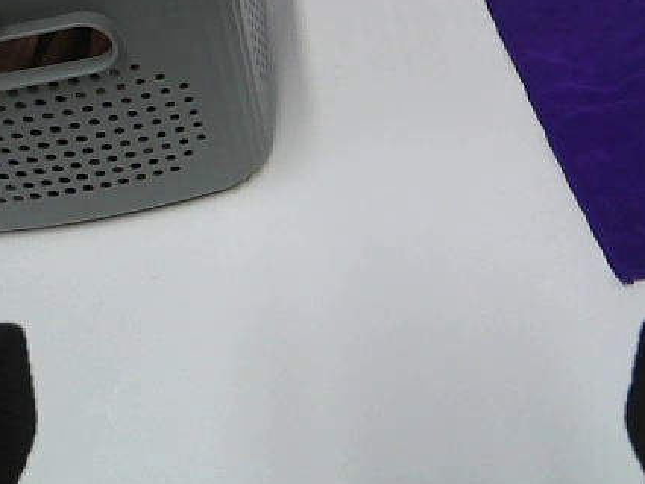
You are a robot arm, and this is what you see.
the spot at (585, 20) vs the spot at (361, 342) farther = the spot at (585, 20)
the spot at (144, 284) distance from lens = 45.0 cm
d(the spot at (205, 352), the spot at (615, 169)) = 26.7 cm
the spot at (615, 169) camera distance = 45.6 cm
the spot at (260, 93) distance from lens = 46.2 cm
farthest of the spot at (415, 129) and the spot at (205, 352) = the spot at (415, 129)
